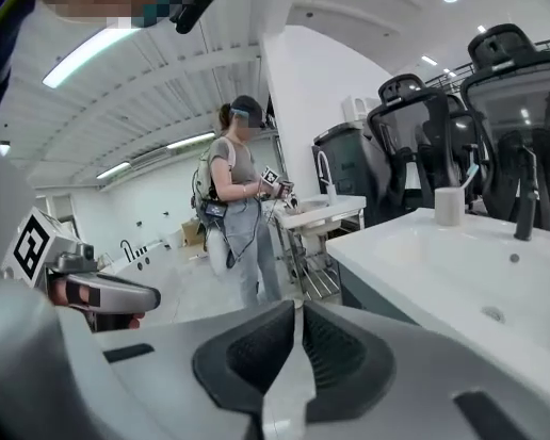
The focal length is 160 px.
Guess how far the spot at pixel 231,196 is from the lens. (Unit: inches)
32.9 in
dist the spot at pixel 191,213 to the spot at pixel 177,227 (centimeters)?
66.2 cm
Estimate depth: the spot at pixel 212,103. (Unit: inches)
109.7 in
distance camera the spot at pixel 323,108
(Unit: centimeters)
217.9 cm
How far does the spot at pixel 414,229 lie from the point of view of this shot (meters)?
0.334 m
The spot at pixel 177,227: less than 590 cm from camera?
yes
